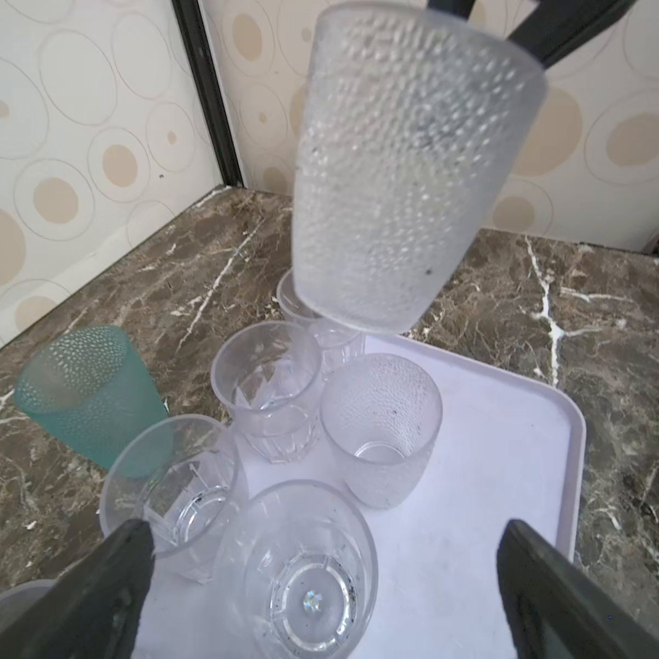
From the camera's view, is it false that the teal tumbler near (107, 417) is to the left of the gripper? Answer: no
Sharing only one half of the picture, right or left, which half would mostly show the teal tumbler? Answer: left
